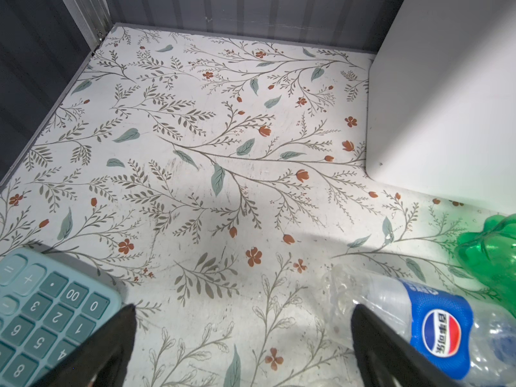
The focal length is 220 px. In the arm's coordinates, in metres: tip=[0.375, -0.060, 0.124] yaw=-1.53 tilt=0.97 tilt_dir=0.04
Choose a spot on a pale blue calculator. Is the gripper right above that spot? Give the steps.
Pale blue calculator: at (36, 307)
Spot straight below the gripper: (240, 320)
Offset right in the picture ≈ -0.166 m
Offset up in the picture ≈ 0.011 m
Picture right, in the arm's axes = (cos(yaw), sin(yaw)) = (cos(-1.53), sin(-1.53)) = (0.041, -0.999)
Picture up, in the arm's axes = (-sin(yaw), cos(yaw)) = (0.999, 0.041)
Move = offset right · picture right + offset up · picture up = -0.166 · (0.041, -0.999) + 0.011 · (0.999, 0.041) = (0.004, 0.166) m
Goal = tip + move = (0.375, -0.060) + (0.004, 0.166) = (0.379, 0.106) m
Distance to move = √(0.004² + 0.166²) = 0.166 m
Lined up (within 0.02 m)? 0.166 ≥ 0.02, so no
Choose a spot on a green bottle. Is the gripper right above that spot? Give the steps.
Green bottle: at (488, 247)
Spot straight below the gripper: (240, 320)
Offset right in the picture ≈ 0.202 m
Offset up in the picture ≈ 0.046 m
Picture right, in the arm's axes = (cos(yaw), sin(yaw)) = (cos(-1.53), sin(-1.53)) = (0.041, -0.999)
Picture up, in the arm's axes = (-sin(yaw), cos(yaw)) = (0.999, 0.041)
Move = offset right · picture right + offset up · picture up = 0.202 · (0.041, -0.999) + 0.046 · (0.999, 0.041) = (0.054, -0.200) m
Goal = tip + move = (0.375, -0.060) + (0.054, -0.200) = (0.429, -0.260) m
Distance to move = √(0.054² + (-0.200)²) = 0.207 m
Lined up (within 0.02 m)? 0.207 ≥ 0.02, so no
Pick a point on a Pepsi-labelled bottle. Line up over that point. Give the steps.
Pepsi-labelled bottle: at (469, 336)
Spot straight below the gripper: (240, 320)
Offset right in the picture ≈ 0.151 m
Offset up in the picture ≈ -0.011 m
Picture right, in the arm's axes = (cos(yaw), sin(yaw)) = (cos(-1.53), sin(-1.53)) = (0.041, -0.999)
Picture up, in the arm's axes = (-sin(yaw), cos(yaw)) = (0.999, 0.041)
Move = offset right · picture right + offset up · picture up = 0.151 · (0.041, -0.999) + (-0.011) · (0.999, 0.041) = (-0.005, -0.151) m
Goal = tip + move = (0.375, -0.060) + (-0.005, -0.151) = (0.370, -0.211) m
Distance to move = √((-0.005)² + (-0.151)²) = 0.151 m
Lined up before the move (within 0.02 m)? 0.151 ≥ 0.02, so no
